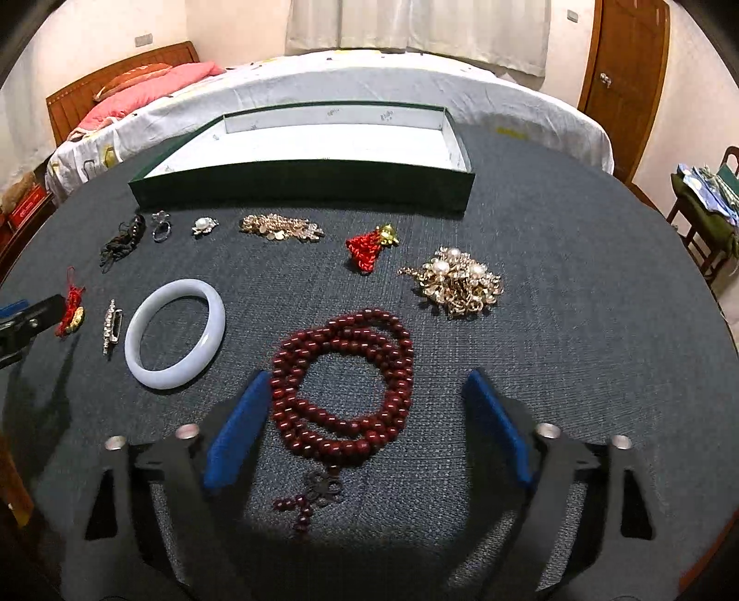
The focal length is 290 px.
Question: Measure the straight-line distance from the spot at pixel <319, 438> to the spot at pixel <328, 369>. Use millimetres.
Answer: Approximately 33 mm.

Question: Locate a pearl brooch and estimate the distance from the camera (millimetres).
Answer: <204, 225>, 185 mm

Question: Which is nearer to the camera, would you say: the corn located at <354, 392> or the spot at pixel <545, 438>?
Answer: This photo doesn't show any corn.

Question: At which pixel can you see a small red charm, and how far away, in millimetres?
Answer: <366, 247>, 160 mm

